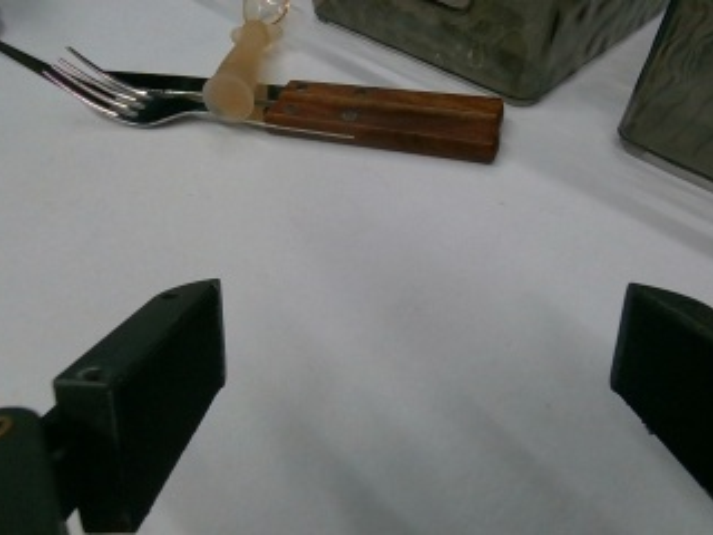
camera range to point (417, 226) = 0.173 m
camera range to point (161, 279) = 0.169 m
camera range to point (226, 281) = 0.165 m
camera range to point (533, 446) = 0.122 m
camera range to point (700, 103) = 0.159 m
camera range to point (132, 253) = 0.178 m
